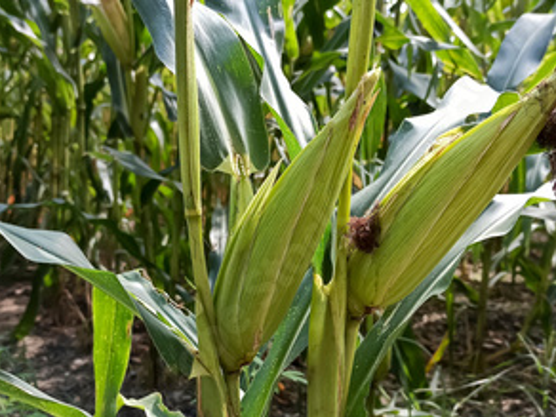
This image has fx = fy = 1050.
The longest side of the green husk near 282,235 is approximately 236 millimeters.
